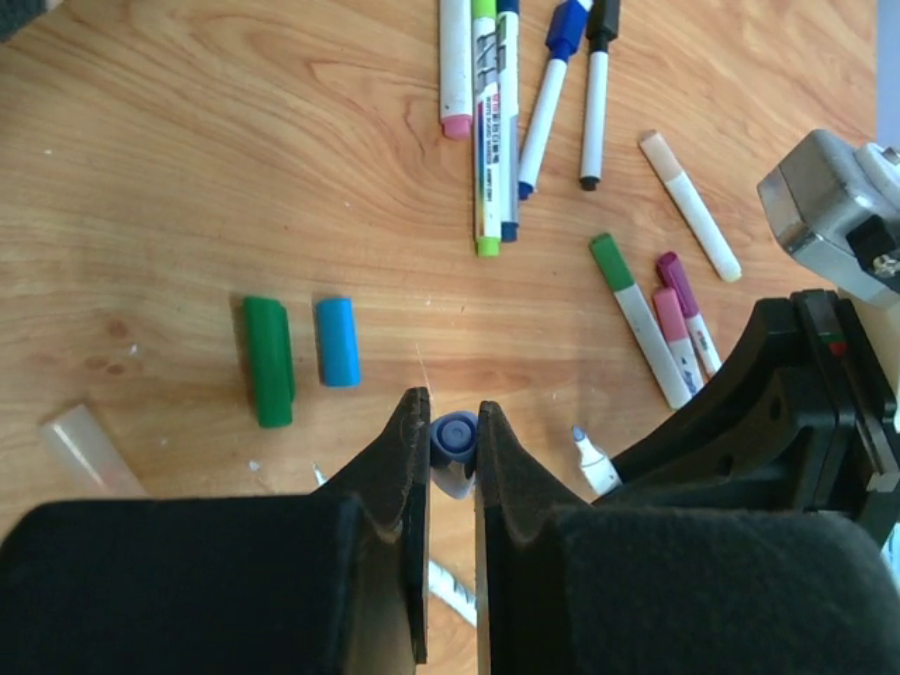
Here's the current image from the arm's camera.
Question: How distant is the dark blue pen cap located at <453, 439> from the loose green cap located at <266, 359>?
A. 6.2 in
B. 1.3 in
C. 2.9 in
Answer: C.

Question: How distant is the light blue cap located at <336, 341> from the translucent cap located at <85, 447>?
A. 3.1 in
B. 0.9 in
C. 1.6 in
D. 5.7 in
Answer: A.

Question: What's the minimum gripper opening that fits around the light blue cap located at <336, 341>?
Answer: 0.6 in.

Question: Length of the light blue cap located at <336, 341> (longest side)?
A. 1.2 in
B. 2.2 in
C. 0.7 in
D. 0.4 in
Answer: A.

